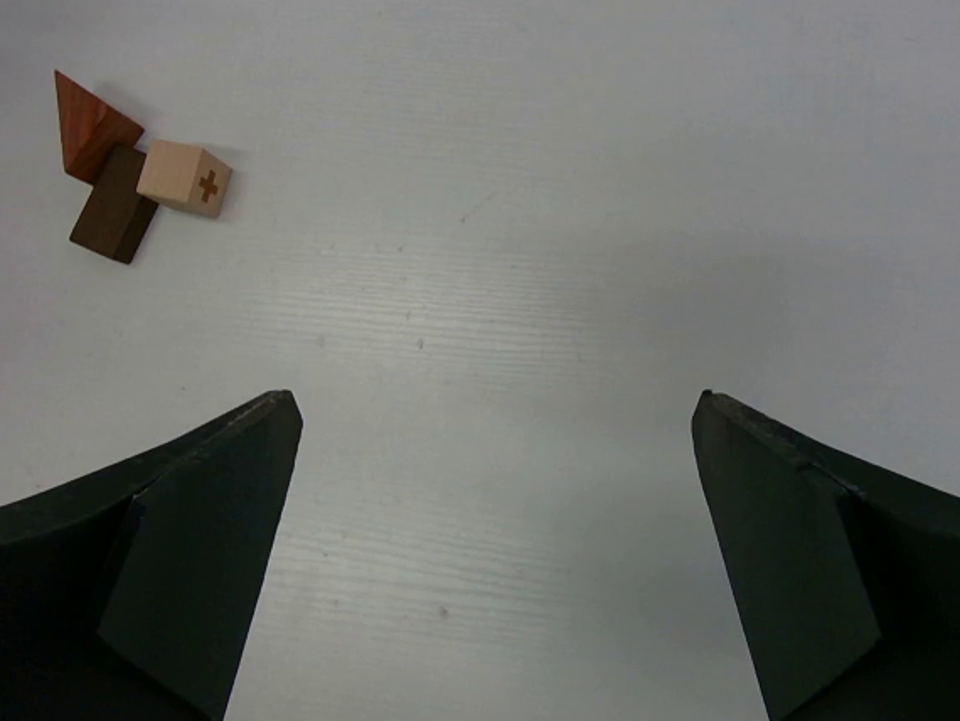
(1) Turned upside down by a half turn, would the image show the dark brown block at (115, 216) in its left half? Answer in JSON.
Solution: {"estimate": "no"}
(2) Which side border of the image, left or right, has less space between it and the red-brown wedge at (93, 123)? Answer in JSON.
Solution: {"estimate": "left"}
